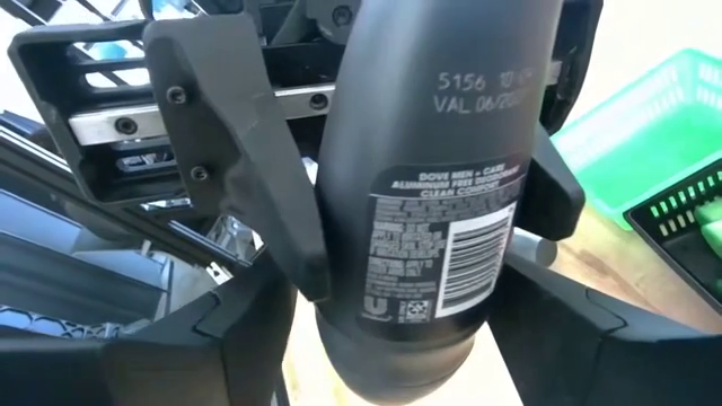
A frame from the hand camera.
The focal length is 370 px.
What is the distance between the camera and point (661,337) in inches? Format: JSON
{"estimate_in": 2.3}
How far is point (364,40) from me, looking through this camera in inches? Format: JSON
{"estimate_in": 2.4}
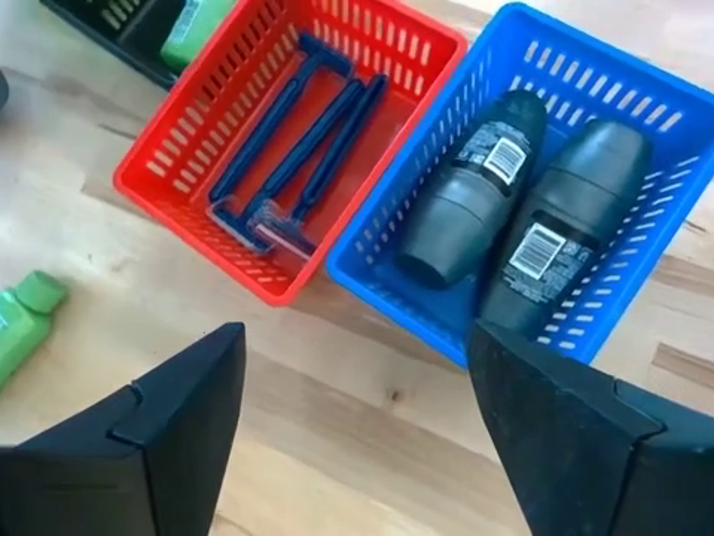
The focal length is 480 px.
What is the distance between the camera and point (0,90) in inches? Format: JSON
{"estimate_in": 11.5}
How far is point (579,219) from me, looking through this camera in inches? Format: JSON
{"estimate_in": 8.8}
